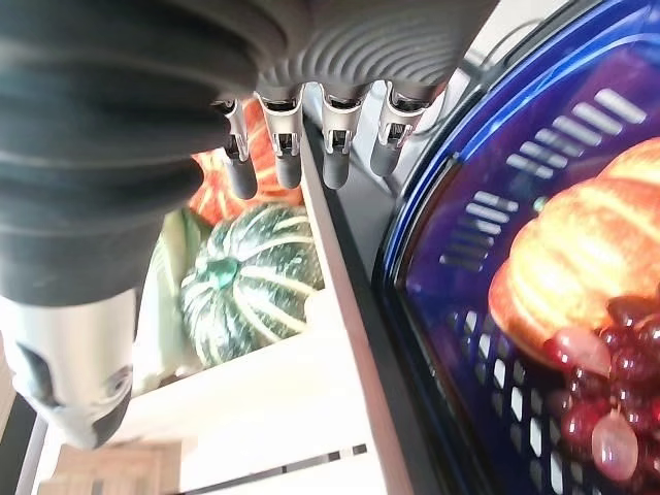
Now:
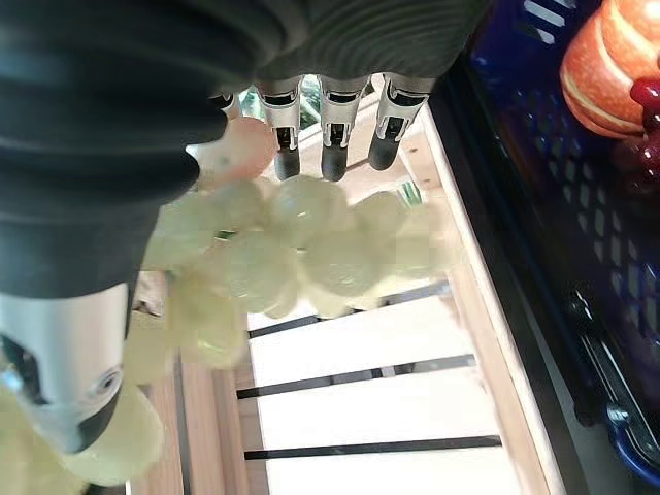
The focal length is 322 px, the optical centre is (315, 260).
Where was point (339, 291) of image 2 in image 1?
out of view
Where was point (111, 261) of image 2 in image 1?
on the gripper
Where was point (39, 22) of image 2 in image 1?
on the gripper
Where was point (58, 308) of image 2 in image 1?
on the gripper
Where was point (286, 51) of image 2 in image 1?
on the gripper
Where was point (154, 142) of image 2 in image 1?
on the gripper
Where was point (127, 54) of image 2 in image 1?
on the gripper
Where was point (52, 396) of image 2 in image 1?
on the gripper
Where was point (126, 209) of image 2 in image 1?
on the gripper
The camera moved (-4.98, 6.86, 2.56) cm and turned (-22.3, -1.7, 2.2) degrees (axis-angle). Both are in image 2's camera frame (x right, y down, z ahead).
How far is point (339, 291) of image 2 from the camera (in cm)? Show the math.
Same point in image 1: out of view, so can't triangulate
Estimated depth: about 12.3 cm
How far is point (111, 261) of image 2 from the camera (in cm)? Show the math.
Same point in image 1: it moves with the camera, so can't triangulate
Estimated depth: about 5.8 cm
